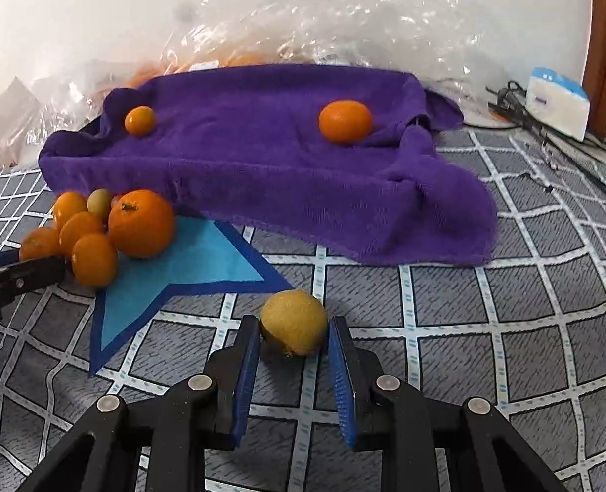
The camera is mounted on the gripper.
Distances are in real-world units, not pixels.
Q1. Now find how far point (x=402, y=55) is from point (x=200, y=329).
A1. about 15.0 inches

Q2. Now find how far point (x=283, y=194) is from point (x=173, y=299).
A2. about 3.1 inches

Q3. Now find how far point (x=73, y=246) is from point (x=108, y=135).
A3. about 7.1 inches

Q4. How far away does point (x=283, y=194) sit from the point where this was shot?
A4. about 6.1 inches

Q5. Point (x=73, y=246) — depth?
A5. about 5.7 inches

Q6. Compared with point (x=402, y=55), is point (x=200, y=329) farther from the camera? Return a boolean.
A6. false

Q7. Find which of point (x=108, y=135) and point (x=173, y=299) lies farther from the camera.
A7. point (x=108, y=135)

Q8. Give me the range from the camera to point (x=130, y=131).
A8. about 10.2 inches

